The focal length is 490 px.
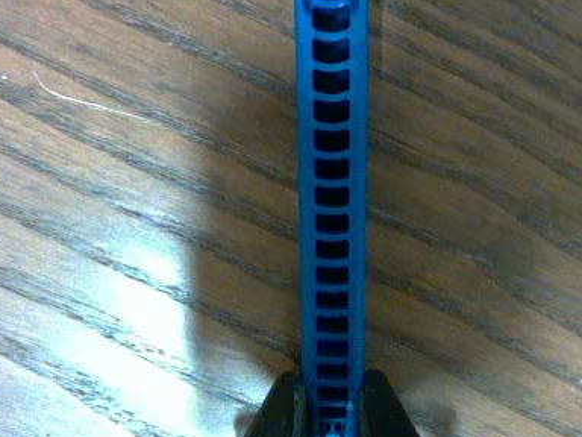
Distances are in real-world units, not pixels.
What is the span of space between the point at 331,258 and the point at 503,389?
0.156ft

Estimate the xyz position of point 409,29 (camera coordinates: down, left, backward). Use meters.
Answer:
(-0.032, -0.020, -0.082)

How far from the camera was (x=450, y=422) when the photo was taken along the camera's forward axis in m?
0.098

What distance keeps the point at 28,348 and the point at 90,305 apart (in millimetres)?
16

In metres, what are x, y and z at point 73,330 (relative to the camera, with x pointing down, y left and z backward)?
(0.022, 0.042, -0.097)

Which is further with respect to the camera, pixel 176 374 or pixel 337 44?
pixel 176 374

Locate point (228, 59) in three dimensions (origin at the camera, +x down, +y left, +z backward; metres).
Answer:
(-0.027, 0.011, -0.085)

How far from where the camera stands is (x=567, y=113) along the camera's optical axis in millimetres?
83

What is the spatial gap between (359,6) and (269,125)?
25 millimetres

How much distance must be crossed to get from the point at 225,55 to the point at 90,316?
55mm

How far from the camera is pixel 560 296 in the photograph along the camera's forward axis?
91mm

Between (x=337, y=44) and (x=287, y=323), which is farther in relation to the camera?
(x=287, y=323)

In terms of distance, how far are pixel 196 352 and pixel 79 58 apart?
0.057m

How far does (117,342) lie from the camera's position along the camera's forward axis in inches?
3.83

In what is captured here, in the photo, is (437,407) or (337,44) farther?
(437,407)

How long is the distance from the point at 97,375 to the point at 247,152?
0.054 m

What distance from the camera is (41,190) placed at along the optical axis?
0.091 m

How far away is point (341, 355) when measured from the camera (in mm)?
86

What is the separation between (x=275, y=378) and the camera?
0.319 feet

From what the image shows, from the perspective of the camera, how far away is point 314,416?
0.089m

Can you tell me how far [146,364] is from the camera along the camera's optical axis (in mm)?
98
